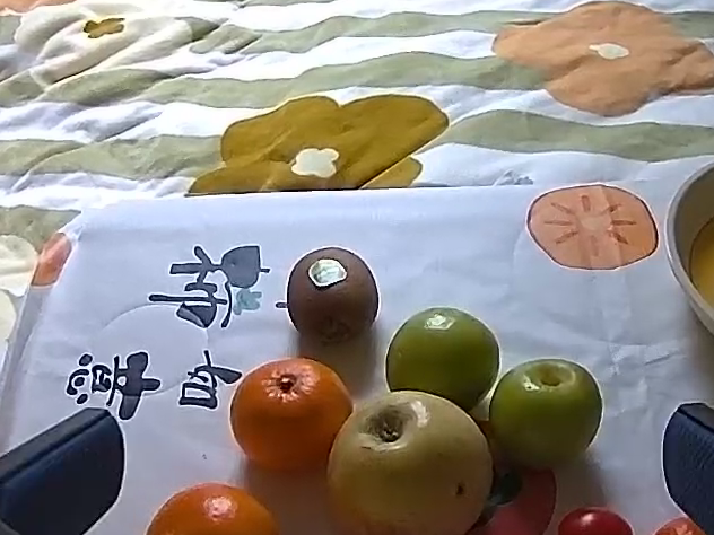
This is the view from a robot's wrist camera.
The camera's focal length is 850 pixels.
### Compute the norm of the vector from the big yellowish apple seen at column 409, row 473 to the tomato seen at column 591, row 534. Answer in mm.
83 mm

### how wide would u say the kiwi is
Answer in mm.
48 mm

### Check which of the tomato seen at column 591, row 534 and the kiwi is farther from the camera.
The kiwi

